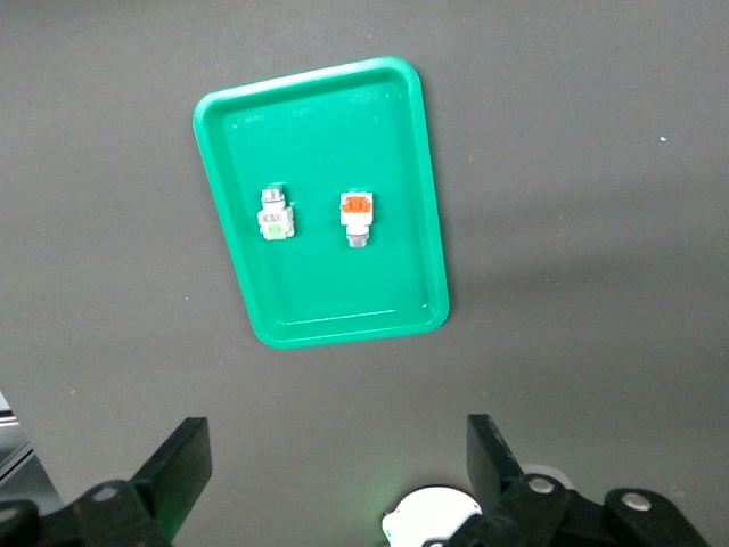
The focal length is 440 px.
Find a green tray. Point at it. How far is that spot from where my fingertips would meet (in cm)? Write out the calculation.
Where the fingertips would meet: at (340, 445), depth ≈ 16.4 cm
Green tray: at (322, 133), depth ≈ 52.6 cm
Ahead = object depth - fingertip depth = 52.6 - 16.4 = 36.2 cm
Right of the fingertips ≈ -4.3 cm
Down from the fingertips ≈ -23.5 cm
Distance = sqrt(ahead^2 + right^2 + down^2) = sqrt(36.2^2 + (-4.3)^2 + (-23.5)^2) = 43.4 cm
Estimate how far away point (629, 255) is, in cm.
54.5
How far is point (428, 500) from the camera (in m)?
0.69
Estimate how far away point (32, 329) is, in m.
0.67
